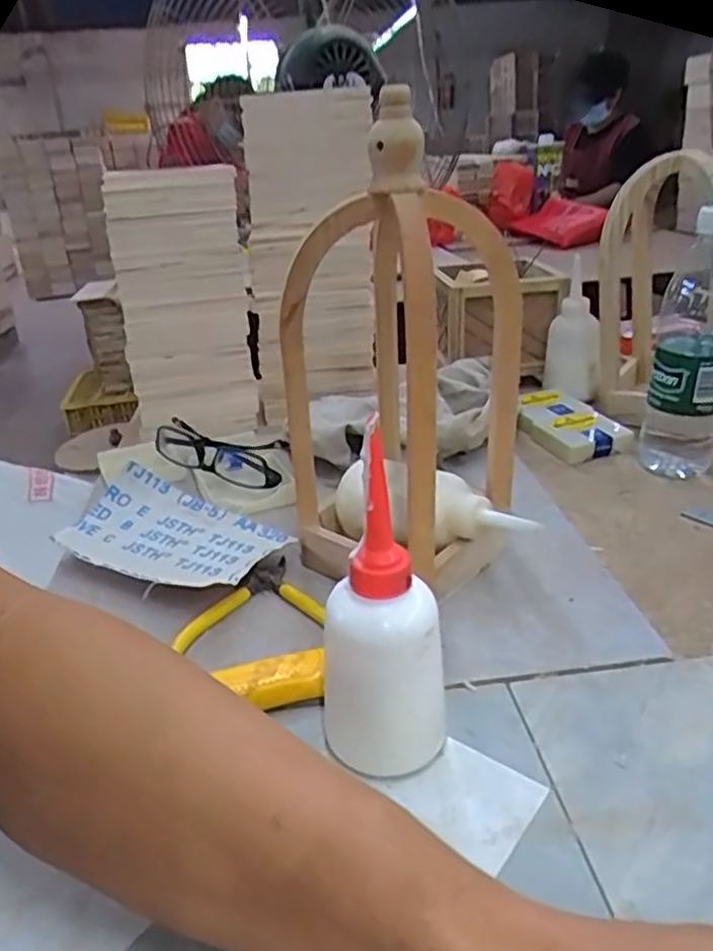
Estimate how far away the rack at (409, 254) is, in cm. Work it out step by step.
Edges: (406, 84), (406, 543)
Real size ≈ 29.9 cm
Size in the image = 543 − 84 = 459 px
Focal length ≈ 710 px
Distance = focal length × real size / size in the image = 710 × 29.9 / 459 = 46.3 cm
